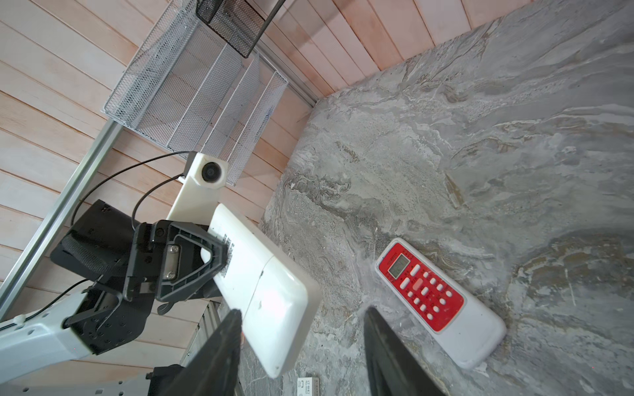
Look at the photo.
In reality, the white plastic remote control @ (459, 320) is 5.2 cm wide.
